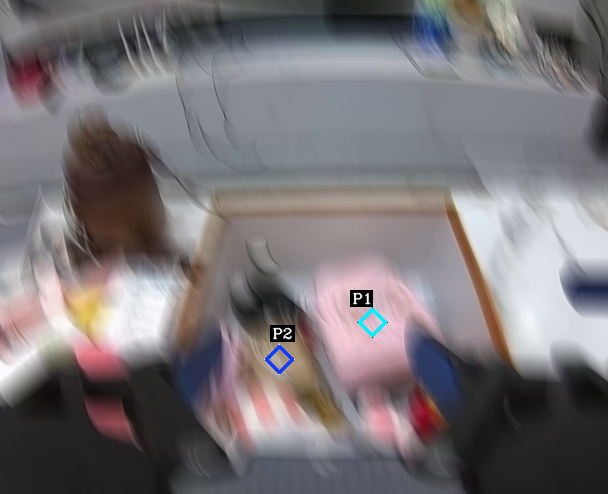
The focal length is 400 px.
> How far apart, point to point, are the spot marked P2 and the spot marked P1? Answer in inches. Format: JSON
{"answer_in": 3.1}
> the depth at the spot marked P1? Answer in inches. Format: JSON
{"answer_in": 12.3}
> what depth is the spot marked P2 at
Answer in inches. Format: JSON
{"answer_in": 12.3}
